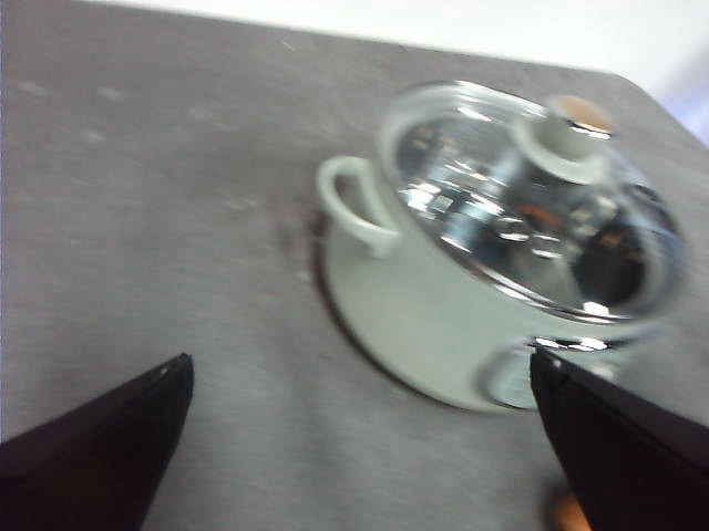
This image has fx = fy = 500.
the pot at (432, 321) distance from viewpoint - 30.7 centimetres
depth order the point at (456, 253) vs the point at (283, 418) - farther - the point at (283, 418)
the point at (94, 466) camera depth - 7.9 centimetres
depth separation the point at (37, 318) to the point at (689, 200) - 41.9 centimetres
the point at (260, 200) distance from lens - 46.0 centimetres
